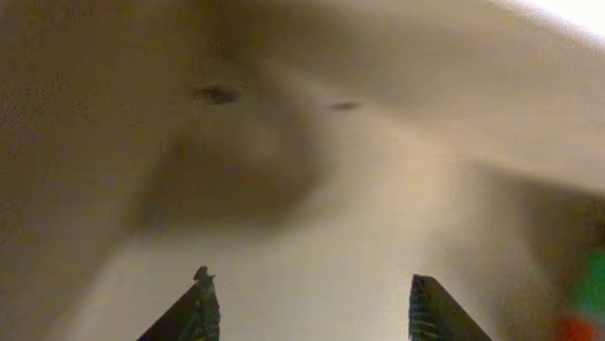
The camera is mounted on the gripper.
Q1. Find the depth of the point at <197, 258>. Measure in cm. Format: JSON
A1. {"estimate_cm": 13}

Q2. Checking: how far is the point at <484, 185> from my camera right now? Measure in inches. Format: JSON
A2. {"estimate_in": 5}

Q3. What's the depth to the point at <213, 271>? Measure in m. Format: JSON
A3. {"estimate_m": 0.13}

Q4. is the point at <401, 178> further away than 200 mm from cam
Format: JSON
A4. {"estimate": false}

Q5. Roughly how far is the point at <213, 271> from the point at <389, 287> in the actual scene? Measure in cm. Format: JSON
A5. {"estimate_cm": 5}

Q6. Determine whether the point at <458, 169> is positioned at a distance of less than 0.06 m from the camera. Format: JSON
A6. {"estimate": false}

